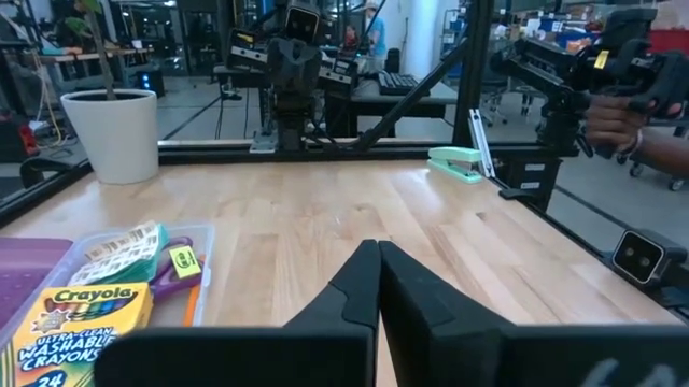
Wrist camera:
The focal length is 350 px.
Of the spot at pixel column 267, row 180 and the yellow-green crayon box at column 79, row 325, the one in front from the camera's view is the yellow-green crayon box at column 79, row 325.
Relative to the camera, the spot at pixel column 228, row 204 sits at a depth of 52.8 centimetres.
Comparing the spot at pixel column 547, row 215 and the spot at pixel column 665, row 221, the smaller distance from the camera belongs to the spot at pixel column 547, row 215.
